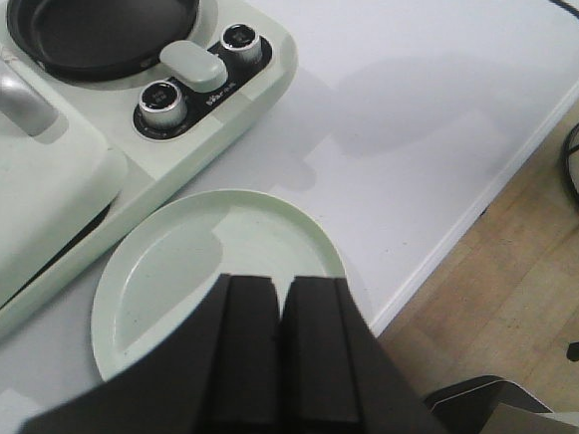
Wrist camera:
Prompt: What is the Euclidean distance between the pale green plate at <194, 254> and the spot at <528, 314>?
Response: 105.4 cm.

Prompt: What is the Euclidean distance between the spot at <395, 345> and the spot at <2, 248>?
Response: 101.1 cm.

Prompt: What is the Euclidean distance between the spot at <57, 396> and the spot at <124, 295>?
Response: 8.0 cm.

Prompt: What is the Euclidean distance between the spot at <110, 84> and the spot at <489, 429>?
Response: 83.8 cm.

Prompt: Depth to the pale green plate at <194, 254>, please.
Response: 38.4 cm.

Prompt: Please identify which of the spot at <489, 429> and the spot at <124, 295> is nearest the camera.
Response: The spot at <124, 295>.

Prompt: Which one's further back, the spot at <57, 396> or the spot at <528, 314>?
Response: The spot at <528, 314>.

